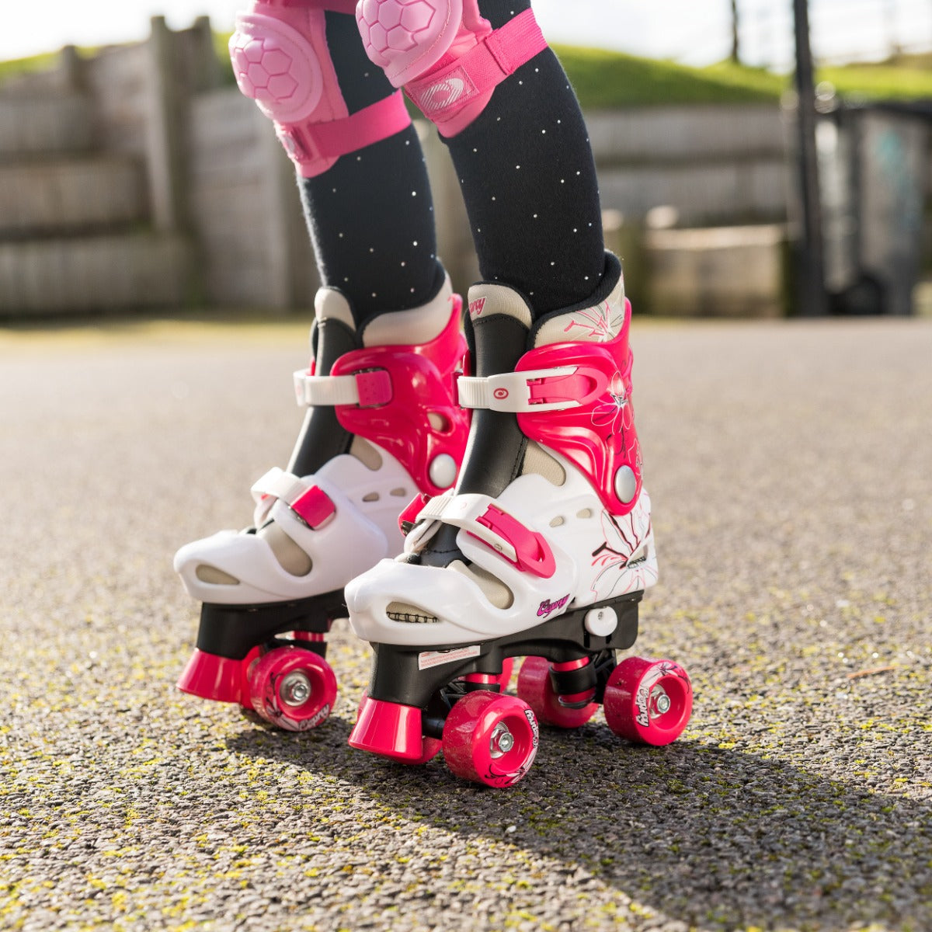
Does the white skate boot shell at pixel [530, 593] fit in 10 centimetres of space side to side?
yes

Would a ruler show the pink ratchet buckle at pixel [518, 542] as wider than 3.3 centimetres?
no

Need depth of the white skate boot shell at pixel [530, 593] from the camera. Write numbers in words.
one hundred nine centimetres

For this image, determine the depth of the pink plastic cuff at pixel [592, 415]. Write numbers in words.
one hundred thirteen centimetres

